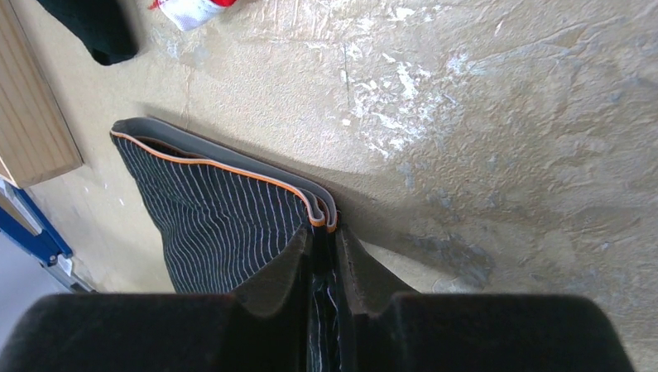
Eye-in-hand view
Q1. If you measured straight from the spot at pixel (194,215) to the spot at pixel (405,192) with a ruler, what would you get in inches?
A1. about 5.2 inches

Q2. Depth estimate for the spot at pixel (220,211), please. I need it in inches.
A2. about 7.5 inches

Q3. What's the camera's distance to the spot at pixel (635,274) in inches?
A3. about 3.8 inches

